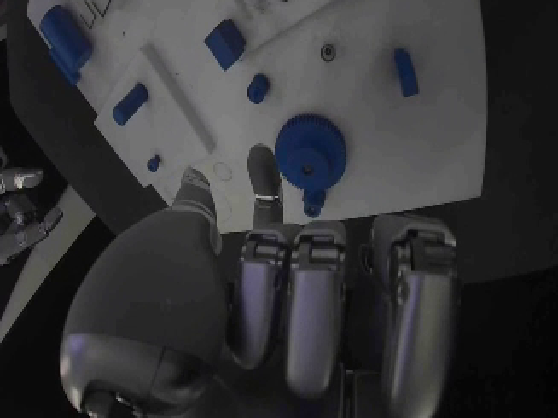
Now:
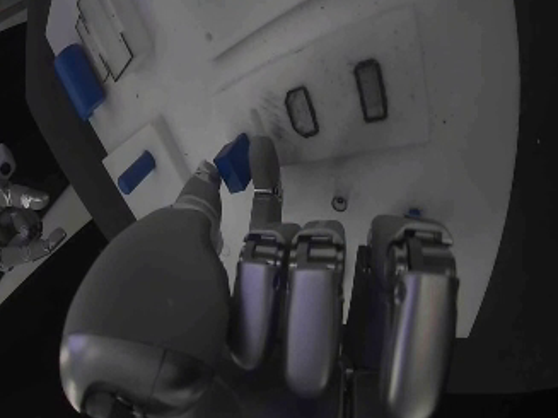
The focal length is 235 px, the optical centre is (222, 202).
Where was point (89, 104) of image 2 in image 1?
[76, 57]
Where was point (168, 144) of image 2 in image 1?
[158, 67]
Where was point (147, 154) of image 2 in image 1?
[139, 85]
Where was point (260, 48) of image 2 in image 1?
out of view
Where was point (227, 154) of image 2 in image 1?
[217, 27]
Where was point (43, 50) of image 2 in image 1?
[25, 35]
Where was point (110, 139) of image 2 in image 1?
[99, 94]
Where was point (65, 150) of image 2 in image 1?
[56, 138]
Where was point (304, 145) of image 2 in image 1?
[286, 9]
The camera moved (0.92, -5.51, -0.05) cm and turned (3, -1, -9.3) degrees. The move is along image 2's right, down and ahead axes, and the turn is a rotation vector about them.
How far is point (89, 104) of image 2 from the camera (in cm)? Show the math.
Match in image 1: (76, 57)
Lens distortion: too large to triangulate
Depth: about 21.0 cm
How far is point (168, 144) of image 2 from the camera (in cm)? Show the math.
Match in image 1: (158, 67)
Lens distortion: too large to triangulate
Depth: about 19.9 cm
